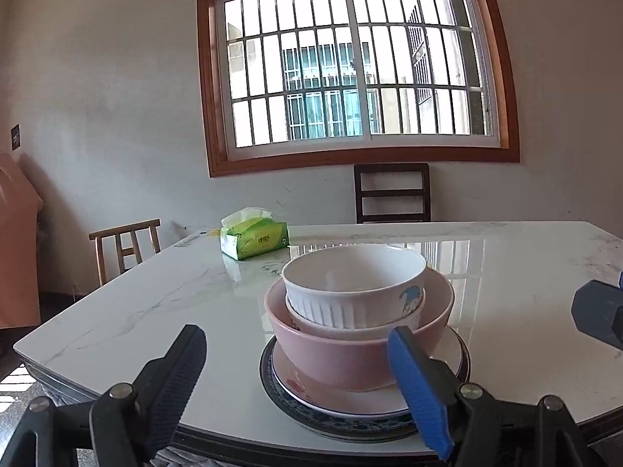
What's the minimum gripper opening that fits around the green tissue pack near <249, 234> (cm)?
About 15.1 centimetres across.

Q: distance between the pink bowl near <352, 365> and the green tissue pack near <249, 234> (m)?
That's roughly 0.500 metres.

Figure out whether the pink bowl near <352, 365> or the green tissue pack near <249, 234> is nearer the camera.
the pink bowl

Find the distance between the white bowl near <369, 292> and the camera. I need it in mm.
Roughly 185 millimetres from the viewpoint.

